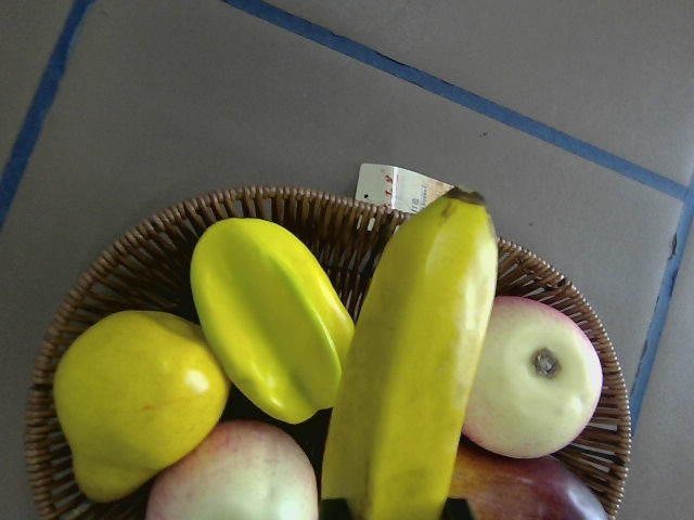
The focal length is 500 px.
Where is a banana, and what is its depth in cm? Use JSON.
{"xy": [408, 373], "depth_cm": 11.7}
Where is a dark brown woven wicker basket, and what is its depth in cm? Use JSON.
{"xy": [141, 273], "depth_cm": 24.7}
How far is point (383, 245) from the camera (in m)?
0.27
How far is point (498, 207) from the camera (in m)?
0.32
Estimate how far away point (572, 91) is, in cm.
33.1
